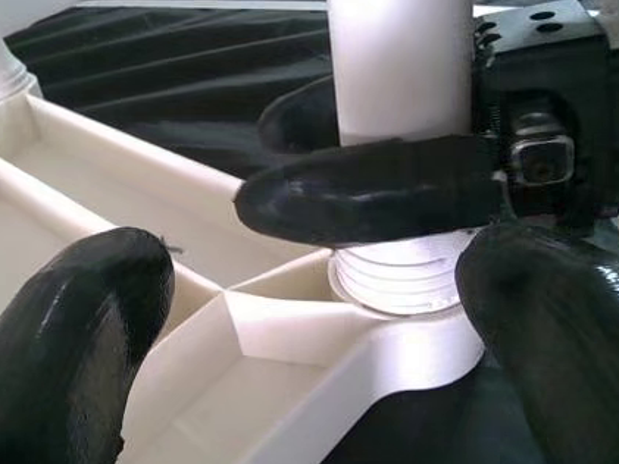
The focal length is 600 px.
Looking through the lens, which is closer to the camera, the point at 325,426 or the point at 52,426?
the point at 52,426

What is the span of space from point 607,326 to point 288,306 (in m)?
0.150

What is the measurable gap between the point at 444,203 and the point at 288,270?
92mm

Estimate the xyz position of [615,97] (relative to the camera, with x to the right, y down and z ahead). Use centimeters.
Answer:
(7.3, -3.2, 14.6)

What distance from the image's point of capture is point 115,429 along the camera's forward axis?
0.077 metres

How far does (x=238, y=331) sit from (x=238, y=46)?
0.369 m

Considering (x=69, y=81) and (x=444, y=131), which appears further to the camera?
(x=69, y=81)

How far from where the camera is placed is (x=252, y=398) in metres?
0.215

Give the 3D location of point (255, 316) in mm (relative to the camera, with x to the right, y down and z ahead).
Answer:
(-20, 31, 218)

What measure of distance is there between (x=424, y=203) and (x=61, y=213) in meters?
0.212

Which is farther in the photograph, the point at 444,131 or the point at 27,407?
the point at 444,131

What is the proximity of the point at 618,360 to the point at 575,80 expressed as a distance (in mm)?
101

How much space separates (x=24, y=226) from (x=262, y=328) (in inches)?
6.95

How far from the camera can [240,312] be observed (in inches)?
8.60

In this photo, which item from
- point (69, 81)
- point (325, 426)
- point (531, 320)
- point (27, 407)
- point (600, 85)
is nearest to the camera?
point (27, 407)

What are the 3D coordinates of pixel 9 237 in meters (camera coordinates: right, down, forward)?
(-0.164, 0.003, 0.314)

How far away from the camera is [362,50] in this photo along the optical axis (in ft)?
0.512

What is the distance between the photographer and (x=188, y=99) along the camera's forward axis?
46.6cm

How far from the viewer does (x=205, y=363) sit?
21.6 cm

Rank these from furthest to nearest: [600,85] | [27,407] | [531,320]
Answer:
[600,85]
[531,320]
[27,407]

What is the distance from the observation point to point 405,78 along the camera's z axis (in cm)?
15.7

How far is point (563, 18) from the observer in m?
0.158

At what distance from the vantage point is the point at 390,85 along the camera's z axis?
0.522ft
